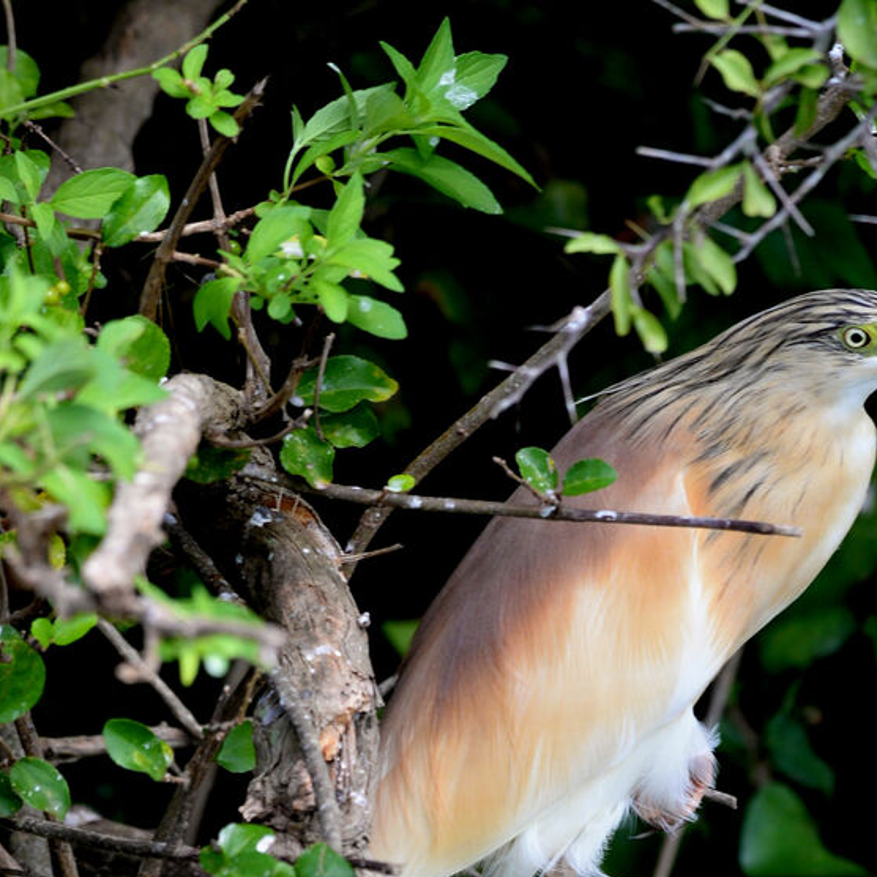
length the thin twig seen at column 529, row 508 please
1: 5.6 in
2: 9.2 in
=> 1
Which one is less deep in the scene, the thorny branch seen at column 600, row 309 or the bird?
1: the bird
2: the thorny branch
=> 2
